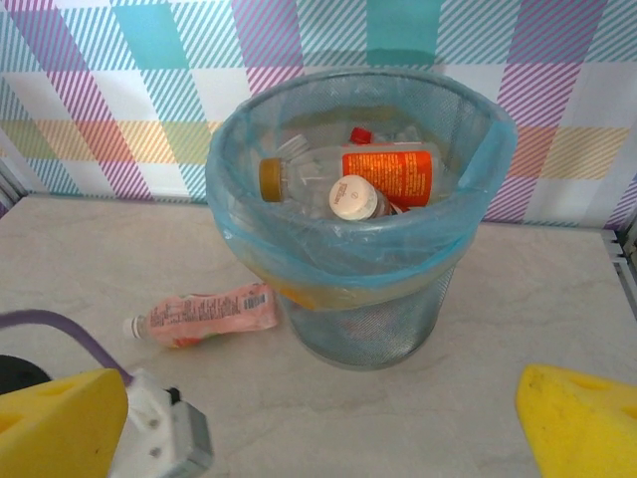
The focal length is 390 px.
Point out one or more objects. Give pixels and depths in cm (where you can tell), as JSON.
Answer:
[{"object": "pink-labelled bottle", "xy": [204, 314], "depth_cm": 51.1}, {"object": "round mesh bin", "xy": [378, 330]}]

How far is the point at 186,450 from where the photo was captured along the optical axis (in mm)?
231

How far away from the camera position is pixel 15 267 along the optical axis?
0.688 meters

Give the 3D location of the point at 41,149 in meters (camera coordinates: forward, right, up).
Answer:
(0.767, -0.539, 0.179)

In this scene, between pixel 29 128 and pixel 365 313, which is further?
pixel 29 128

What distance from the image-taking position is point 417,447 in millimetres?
430

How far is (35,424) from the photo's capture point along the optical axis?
0.066 metres

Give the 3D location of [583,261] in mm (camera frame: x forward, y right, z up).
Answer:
(579, 403, -31)

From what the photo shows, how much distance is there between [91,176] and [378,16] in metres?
0.637

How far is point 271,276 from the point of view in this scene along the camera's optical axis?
1.070 ft

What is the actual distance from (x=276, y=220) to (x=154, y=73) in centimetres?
44.2

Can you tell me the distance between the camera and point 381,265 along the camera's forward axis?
29.9 centimetres

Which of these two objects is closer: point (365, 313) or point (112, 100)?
point (365, 313)

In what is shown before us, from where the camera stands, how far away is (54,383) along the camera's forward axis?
82 millimetres

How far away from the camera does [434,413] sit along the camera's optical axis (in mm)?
453

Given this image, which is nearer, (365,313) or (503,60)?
(365,313)

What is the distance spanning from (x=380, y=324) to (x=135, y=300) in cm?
40.1

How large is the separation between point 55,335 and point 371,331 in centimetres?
47.8
